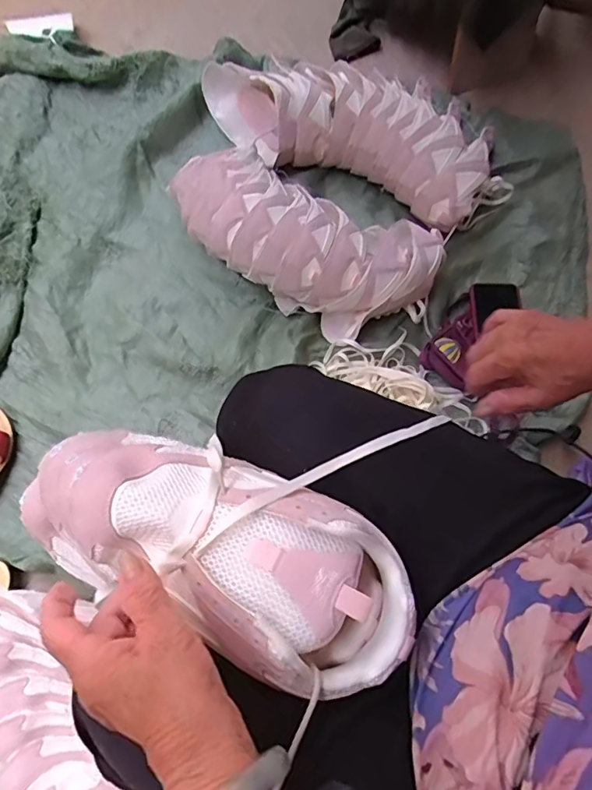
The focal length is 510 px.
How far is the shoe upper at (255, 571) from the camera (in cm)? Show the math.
Endpoints: (40, 464), (413, 642)
True span ≈ 28.6 cm
Apparent span = √((413 − 40)² + (642 − 464)²) = 413 px
Distance = focal length × true span / apparent span = 510 × 28.6 / 413 = 35.3 cm
